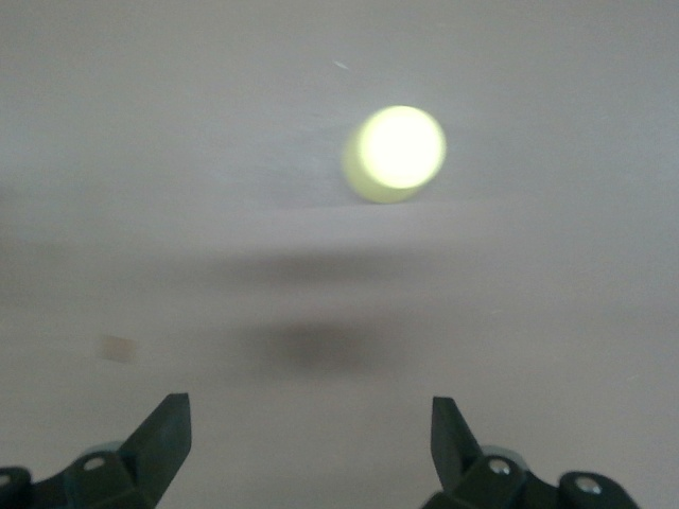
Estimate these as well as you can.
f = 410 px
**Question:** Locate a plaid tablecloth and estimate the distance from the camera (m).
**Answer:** not in the image

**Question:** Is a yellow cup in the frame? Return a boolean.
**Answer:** true

